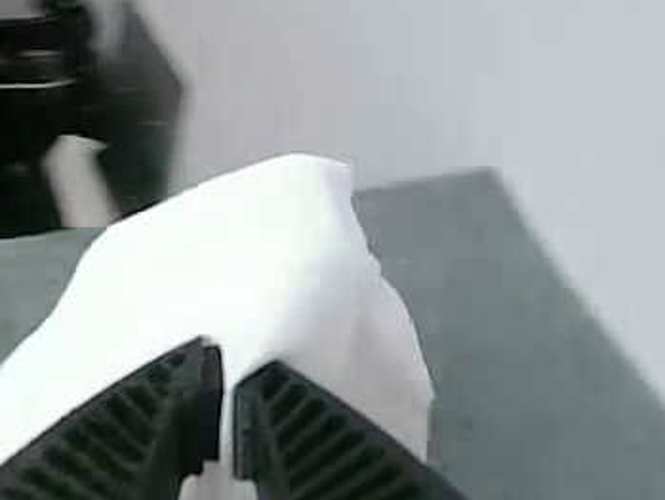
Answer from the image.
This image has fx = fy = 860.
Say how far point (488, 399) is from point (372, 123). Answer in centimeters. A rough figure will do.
32 centimeters
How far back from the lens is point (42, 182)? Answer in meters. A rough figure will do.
1.42 meters
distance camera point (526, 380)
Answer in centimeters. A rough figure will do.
51 centimeters
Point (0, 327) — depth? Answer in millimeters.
466 millimeters
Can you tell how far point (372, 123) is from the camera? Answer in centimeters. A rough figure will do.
75 centimeters
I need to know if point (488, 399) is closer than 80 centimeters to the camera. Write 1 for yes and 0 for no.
1
